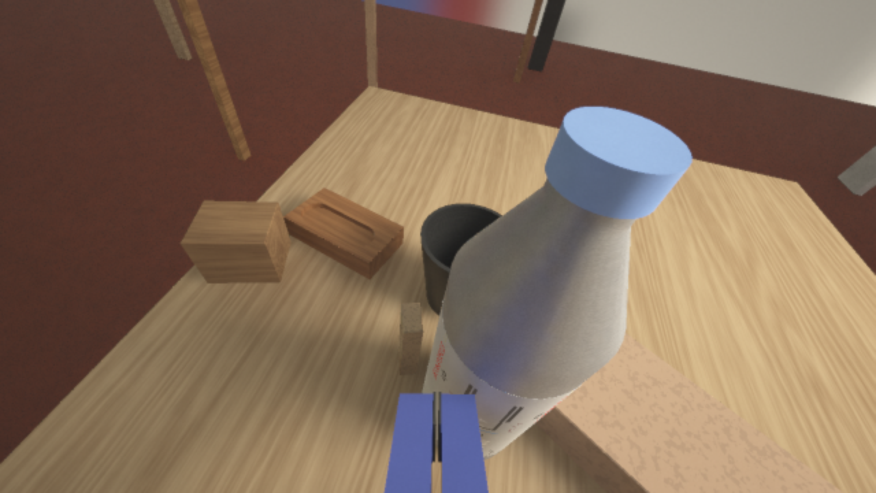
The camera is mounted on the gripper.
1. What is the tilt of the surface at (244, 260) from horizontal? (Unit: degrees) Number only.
90
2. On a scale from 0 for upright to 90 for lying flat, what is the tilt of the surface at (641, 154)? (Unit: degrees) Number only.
90
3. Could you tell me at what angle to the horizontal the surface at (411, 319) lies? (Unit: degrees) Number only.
1
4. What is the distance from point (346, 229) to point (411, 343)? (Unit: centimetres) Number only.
14.7
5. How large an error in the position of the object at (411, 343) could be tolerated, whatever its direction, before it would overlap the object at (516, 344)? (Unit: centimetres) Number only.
0.9
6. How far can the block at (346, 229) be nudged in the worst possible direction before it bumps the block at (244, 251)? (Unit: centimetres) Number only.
0.6
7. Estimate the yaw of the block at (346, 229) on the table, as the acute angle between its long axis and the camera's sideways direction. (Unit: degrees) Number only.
29
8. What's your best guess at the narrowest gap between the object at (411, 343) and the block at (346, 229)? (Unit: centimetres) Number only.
7.1
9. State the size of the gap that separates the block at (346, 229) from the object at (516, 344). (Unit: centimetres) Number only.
9.9
